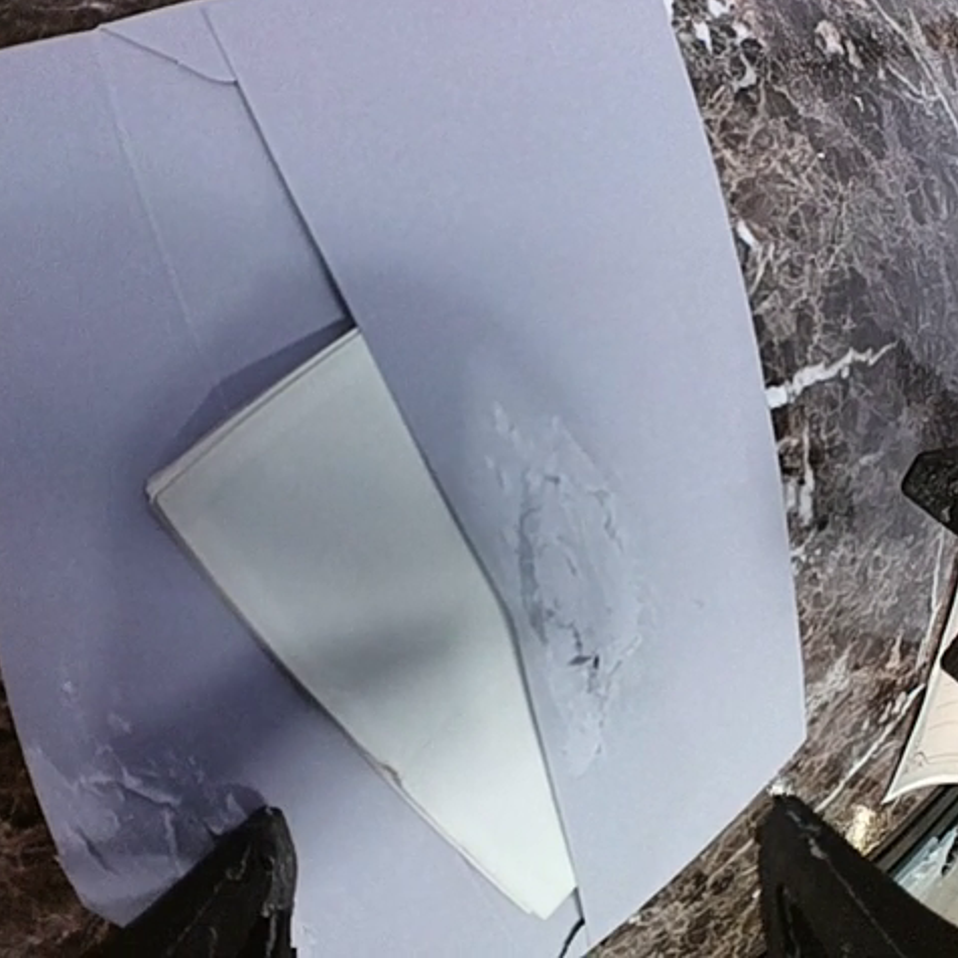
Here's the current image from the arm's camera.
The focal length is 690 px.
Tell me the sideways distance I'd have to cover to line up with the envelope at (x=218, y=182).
0.04 metres to the left
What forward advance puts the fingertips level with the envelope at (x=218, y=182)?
Roughly 0.03 metres
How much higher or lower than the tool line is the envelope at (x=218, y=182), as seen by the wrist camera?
0.09 metres up
